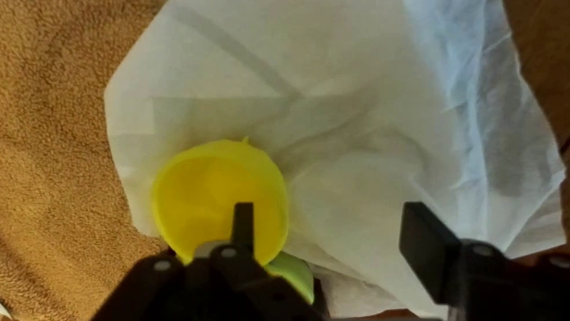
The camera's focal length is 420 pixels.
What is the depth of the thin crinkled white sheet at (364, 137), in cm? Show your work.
Physical span ≈ 18.5 cm
Edge pixels: (108, 137), (555, 137)
Span in pixels = 555 - 108 = 447 px
Distance = focal length × physical span / span in pixels = 420 × 18.5 / 447 = 17.4 cm
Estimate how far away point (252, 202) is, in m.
0.160
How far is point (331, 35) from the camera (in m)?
0.157
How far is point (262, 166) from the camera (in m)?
0.174
